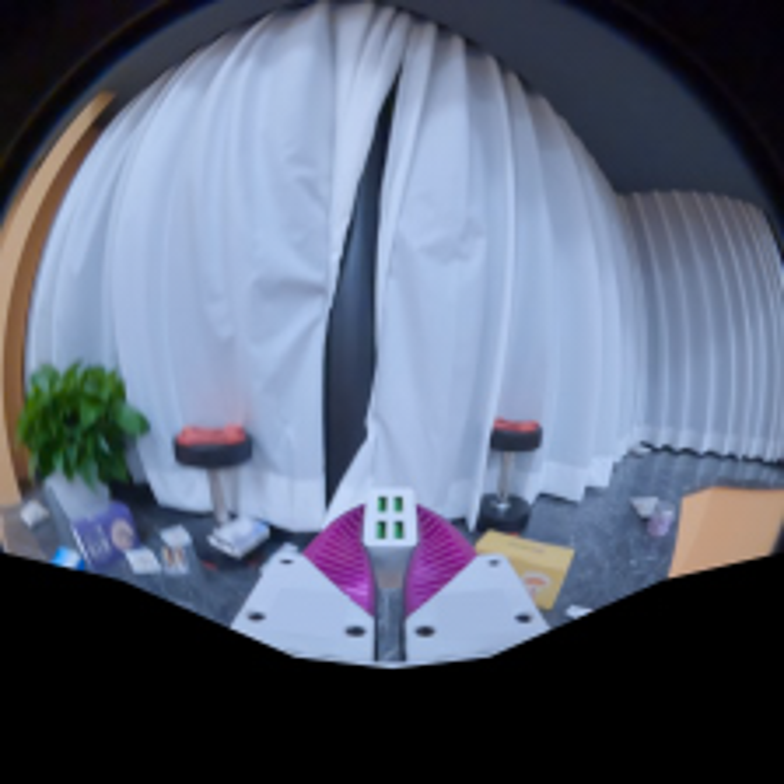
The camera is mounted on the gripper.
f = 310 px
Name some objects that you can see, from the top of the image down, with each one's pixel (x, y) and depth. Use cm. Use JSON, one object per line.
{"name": "white curtain", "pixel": [505, 288], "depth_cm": 59.6}
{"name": "red and black stool", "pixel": [218, 449], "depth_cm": 45.7}
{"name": "red and black stool", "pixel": [509, 512], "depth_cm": 68.2}
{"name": "yellow cardboard box", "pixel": [544, 568], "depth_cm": 38.3}

